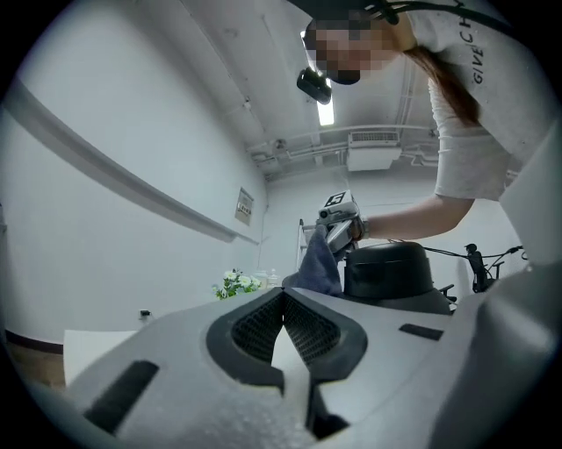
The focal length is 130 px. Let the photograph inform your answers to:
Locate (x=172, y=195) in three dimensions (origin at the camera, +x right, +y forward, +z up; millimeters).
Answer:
(-999, 1011, 267)

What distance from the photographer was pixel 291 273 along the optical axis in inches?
86.87

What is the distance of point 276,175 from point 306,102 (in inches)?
66.47

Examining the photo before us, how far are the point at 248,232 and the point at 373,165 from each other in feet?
8.87

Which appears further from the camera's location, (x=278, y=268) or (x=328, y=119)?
(x=278, y=268)

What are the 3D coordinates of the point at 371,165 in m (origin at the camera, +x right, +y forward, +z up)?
(1.767, 2.168, 1.146)

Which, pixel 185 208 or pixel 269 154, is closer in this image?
pixel 185 208

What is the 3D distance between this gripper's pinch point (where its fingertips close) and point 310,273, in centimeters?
6.8

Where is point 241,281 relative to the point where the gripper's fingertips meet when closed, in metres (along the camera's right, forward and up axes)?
(-0.114, 0.225, -0.104)

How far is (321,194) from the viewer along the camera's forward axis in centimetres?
261.7

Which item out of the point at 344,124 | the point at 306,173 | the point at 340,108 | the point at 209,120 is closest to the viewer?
the point at 209,120

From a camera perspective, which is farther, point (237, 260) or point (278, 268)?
point (278, 268)

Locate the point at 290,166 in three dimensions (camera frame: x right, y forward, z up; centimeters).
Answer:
(21.8, 299.5, 137.5)

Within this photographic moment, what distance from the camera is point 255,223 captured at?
8.230 ft

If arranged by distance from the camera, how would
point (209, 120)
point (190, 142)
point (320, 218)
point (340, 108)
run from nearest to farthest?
point (320, 218)
point (190, 142)
point (209, 120)
point (340, 108)

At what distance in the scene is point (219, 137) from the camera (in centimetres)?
161.5

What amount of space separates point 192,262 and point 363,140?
302.6 cm

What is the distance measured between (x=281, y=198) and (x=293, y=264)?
4.673 ft

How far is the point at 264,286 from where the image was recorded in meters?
0.62

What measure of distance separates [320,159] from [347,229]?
2.83m

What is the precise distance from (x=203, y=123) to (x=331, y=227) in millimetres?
1976

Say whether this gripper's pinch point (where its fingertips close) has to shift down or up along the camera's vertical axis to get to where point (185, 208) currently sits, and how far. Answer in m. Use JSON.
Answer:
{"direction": "up", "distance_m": 0.215}

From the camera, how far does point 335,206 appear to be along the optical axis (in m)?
0.29

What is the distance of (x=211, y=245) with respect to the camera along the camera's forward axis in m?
1.60

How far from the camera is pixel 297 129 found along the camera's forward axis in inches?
80.65

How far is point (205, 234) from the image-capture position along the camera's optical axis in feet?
5.04

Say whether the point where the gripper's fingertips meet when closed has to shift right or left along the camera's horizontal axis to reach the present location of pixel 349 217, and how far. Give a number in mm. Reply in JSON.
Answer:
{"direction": "right", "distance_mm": 137}
